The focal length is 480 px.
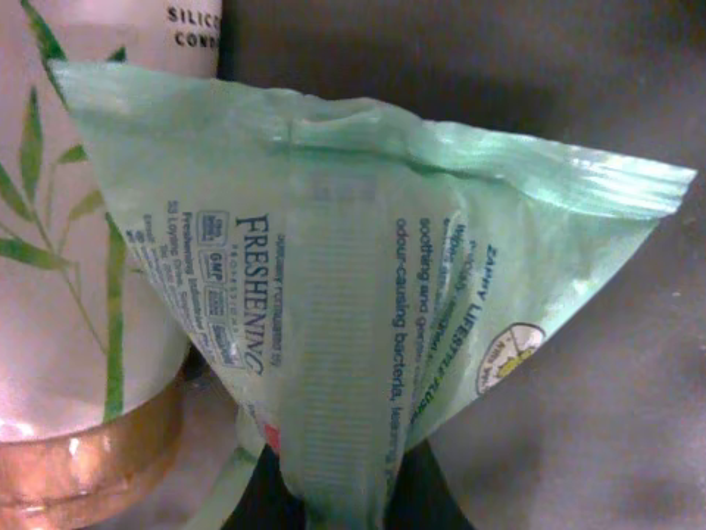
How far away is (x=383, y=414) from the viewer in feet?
0.239

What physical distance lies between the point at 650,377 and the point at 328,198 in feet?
0.238

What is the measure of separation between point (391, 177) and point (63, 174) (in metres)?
0.053

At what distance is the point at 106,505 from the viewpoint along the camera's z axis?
0.322 feet

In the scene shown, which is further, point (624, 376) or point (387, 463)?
point (624, 376)

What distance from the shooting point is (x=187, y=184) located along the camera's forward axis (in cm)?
7.8

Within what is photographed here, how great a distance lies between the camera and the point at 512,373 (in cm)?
10.1

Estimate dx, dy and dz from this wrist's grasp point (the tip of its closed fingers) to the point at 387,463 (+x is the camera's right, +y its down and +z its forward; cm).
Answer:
(0.6, -0.4, -2.2)

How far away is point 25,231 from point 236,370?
41 mm

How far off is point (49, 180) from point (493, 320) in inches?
3.00

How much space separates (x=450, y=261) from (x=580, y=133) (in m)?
0.032

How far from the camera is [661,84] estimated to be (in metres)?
0.076

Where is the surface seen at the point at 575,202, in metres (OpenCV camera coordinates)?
(0.037, -0.010, 0.079)

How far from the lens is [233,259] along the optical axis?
0.250 ft

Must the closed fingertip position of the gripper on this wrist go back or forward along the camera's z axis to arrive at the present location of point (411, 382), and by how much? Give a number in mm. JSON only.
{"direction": "back", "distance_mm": 22}

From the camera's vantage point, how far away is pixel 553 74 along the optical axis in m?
0.080

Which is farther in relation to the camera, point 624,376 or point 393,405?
point 624,376

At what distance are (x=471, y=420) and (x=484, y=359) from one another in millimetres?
34

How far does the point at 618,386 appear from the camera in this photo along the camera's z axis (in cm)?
9.5

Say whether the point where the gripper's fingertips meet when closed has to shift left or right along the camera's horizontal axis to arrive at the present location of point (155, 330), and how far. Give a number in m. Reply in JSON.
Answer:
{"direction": "left", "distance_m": 0.037}

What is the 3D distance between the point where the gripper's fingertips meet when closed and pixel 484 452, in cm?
3.6

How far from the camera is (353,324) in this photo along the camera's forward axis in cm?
7.3

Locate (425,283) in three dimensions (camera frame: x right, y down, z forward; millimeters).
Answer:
(11, 3, 74)

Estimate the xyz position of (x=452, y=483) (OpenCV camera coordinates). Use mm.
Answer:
(24, 54, 116)
